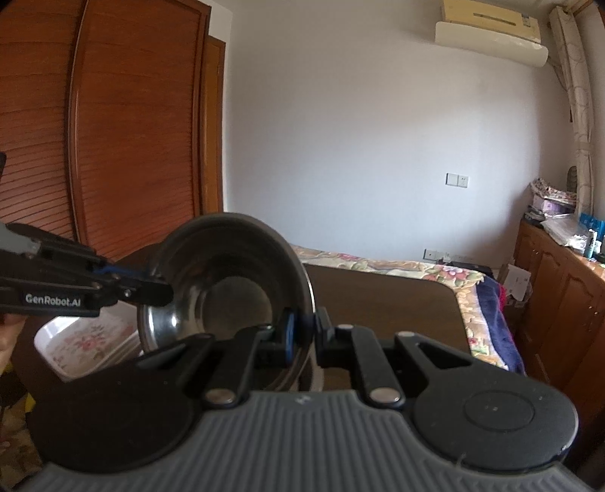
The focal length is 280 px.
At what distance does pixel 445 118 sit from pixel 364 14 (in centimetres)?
98.9

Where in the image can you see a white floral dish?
[87, 340]

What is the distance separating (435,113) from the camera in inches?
61.88

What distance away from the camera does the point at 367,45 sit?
155.7cm

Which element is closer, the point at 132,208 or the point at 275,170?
the point at 132,208

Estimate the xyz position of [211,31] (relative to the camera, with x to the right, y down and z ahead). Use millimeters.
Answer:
(-785, -1779, 1650)

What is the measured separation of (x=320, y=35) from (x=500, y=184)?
167.7cm

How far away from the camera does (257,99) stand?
1.96 m

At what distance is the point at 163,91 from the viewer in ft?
3.10

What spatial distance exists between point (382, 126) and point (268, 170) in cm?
93.9

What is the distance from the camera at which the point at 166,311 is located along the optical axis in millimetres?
161

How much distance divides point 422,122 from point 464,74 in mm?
494

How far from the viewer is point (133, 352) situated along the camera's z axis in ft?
0.85

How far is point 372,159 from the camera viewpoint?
183.3 centimetres

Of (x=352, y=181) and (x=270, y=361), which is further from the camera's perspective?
(x=352, y=181)

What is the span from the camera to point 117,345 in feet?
0.86

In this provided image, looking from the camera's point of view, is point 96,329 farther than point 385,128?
No

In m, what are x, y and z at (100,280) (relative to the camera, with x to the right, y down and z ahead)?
(-0.134, 0.019, 0.143)
